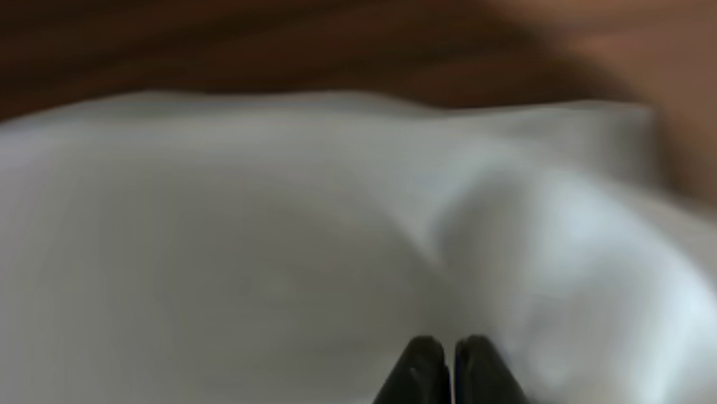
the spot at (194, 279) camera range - 13.5 cm
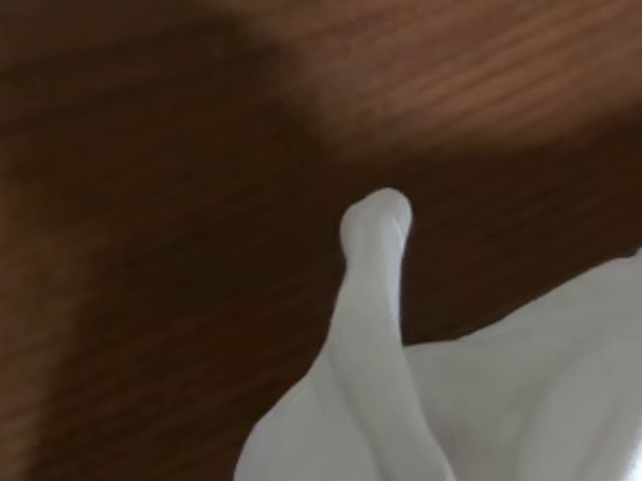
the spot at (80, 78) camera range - 21.4 cm
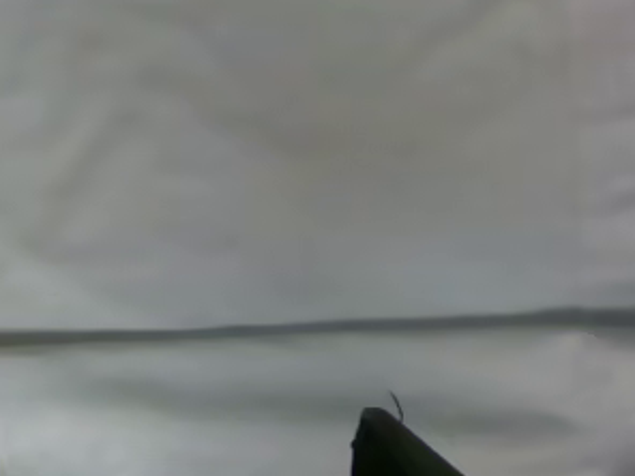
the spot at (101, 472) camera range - 29.2 cm
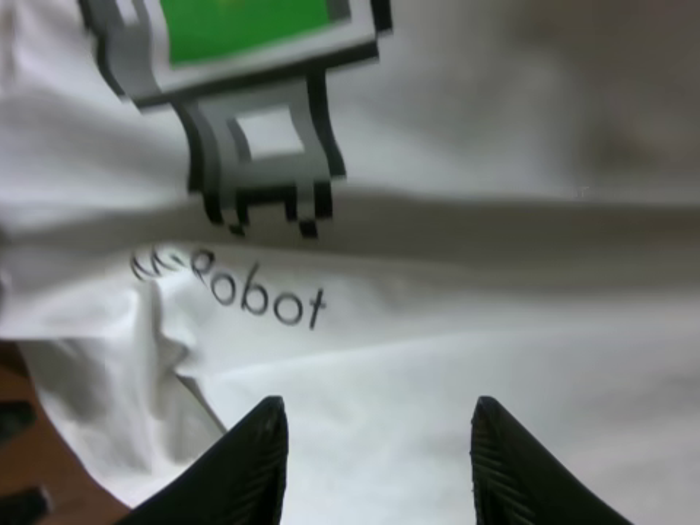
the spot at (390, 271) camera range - 16.2 cm
